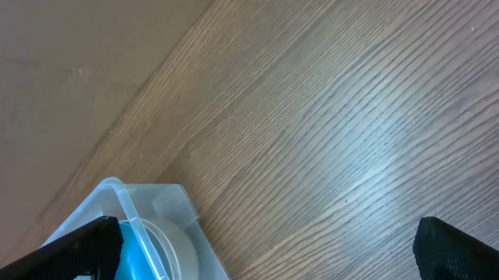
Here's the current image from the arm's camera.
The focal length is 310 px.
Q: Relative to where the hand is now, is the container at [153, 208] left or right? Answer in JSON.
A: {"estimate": "left"}
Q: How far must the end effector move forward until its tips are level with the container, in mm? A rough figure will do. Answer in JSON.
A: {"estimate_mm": 305}
